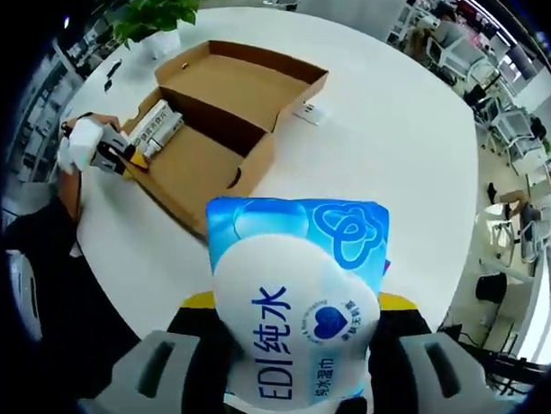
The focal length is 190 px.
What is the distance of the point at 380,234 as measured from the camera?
0.069 m

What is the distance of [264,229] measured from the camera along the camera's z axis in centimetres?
7.4

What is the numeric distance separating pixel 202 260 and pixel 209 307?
220mm

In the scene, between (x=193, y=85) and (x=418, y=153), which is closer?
(x=193, y=85)

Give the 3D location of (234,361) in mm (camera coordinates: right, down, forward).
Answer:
(-24, 80, 73)

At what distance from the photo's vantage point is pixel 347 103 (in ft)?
1.142

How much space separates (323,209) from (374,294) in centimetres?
4.3

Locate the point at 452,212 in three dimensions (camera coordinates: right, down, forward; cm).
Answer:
(38.4, 1.1, 27.8)

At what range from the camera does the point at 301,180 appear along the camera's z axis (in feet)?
1.011

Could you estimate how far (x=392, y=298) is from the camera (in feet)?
0.261

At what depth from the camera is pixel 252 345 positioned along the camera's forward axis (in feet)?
0.231

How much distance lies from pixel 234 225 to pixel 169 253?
0.917ft

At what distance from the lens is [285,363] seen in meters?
0.068

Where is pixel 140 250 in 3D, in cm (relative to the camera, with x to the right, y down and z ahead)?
(-26.0, 8.1, 28.9)

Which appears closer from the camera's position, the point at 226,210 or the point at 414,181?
the point at 226,210

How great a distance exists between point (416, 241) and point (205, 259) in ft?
1.211

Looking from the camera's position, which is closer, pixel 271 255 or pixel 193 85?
pixel 271 255

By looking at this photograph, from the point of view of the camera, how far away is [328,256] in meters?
0.068

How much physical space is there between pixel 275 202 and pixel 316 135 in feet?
0.963

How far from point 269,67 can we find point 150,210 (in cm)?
35.3

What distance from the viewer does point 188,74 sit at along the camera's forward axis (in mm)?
285
